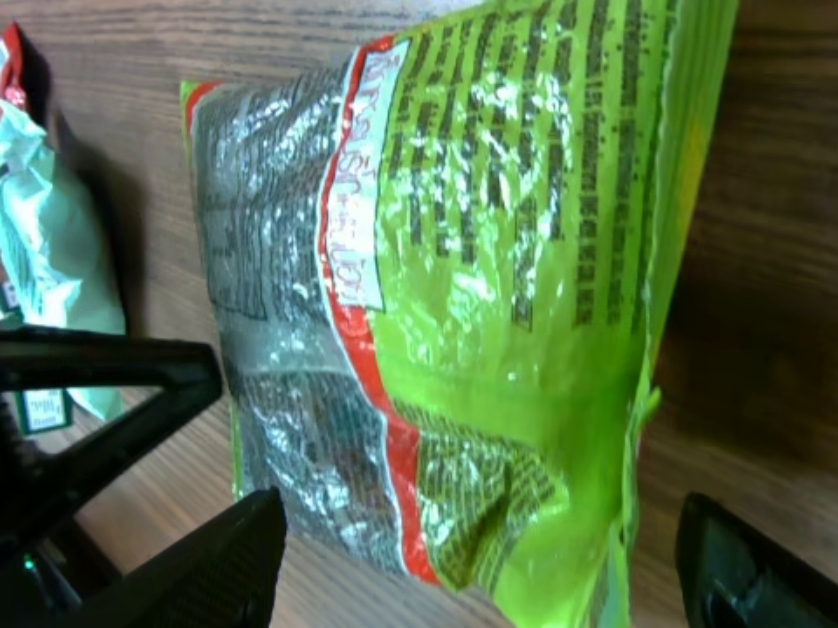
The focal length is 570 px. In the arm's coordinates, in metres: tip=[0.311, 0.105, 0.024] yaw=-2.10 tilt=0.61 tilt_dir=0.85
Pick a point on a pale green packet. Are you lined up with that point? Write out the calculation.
Pale green packet: at (447, 185)
Spot straight below the gripper: (489, 510)
Gap right in the image ≈ -0.005 m
Gap up in the image ≈ 0.055 m
Image right, in the arm's axes = (cos(yaw), sin(yaw)) = (cos(-2.10), sin(-2.10)) = (-0.505, -0.863)
Image up, in the arm's axes = (-sin(yaw), cos(yaw)) = (0.863, -0.505)
Move = gap right × image right + gap up × image up = -0.005 × (-0.505, -0.863) + 0.055 × (0.863, -0.505) = (0.050, -0.023) m
Goal = tip + move = (0.311, 0.105) + (0.050, -0.023) = (0.361, 0.082) m
Distance to move = √(0.050² + (-0.023)²) = 0.055 m
Lined up (within 0.02 m)? 0.055 ≥ 0.02, so no
